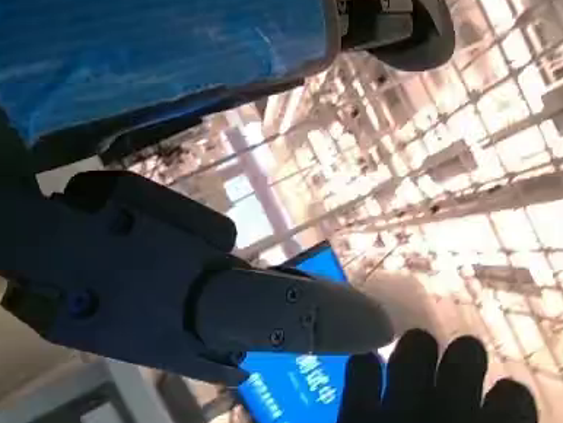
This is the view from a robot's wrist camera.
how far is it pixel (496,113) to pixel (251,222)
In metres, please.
2.305 metres.

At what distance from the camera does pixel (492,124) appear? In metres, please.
4.001 metres.

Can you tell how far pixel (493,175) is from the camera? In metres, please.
4.233 metres.

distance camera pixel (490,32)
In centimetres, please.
357.6 centimetres.

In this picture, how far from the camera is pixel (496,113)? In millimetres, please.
3888 millimetres.

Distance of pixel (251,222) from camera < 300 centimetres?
No.

